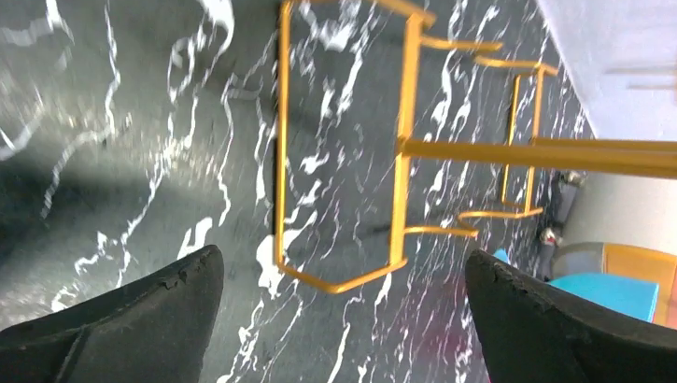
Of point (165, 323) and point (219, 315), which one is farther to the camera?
point (219, 315)

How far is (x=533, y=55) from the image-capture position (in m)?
0.533

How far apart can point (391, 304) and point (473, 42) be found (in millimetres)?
299

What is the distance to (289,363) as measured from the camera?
1.007 ft

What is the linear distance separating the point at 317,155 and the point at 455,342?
0.272m

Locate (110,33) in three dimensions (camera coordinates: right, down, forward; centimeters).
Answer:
(-12.8, -8.9, 23.2)

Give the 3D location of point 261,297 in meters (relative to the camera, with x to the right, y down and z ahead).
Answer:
(-0.055, 0.077, 0.292)

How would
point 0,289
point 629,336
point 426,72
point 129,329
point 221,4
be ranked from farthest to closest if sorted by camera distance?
point 426,72
point 221,4
point 0,289
point 129,329
point 629,336

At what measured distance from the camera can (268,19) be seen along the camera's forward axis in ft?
0.960

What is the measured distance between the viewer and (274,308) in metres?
0.299

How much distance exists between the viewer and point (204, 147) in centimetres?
26.5

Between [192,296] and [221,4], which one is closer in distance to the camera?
[192,296]

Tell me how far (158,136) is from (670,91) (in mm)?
631

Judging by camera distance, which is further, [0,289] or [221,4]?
[221,4]

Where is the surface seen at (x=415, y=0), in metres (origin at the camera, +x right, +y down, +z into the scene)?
(0.074, -0.182, 0.388)

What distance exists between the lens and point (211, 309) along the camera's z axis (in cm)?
13.8

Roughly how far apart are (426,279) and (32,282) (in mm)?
319

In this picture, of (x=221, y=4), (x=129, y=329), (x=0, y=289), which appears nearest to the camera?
(x=129, y=329)

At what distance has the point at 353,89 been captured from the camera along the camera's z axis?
34.2 cm

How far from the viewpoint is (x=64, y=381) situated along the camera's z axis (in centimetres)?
6.8

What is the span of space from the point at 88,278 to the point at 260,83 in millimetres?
163

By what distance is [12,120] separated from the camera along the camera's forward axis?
0.205m

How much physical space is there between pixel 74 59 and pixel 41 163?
2.31 inches
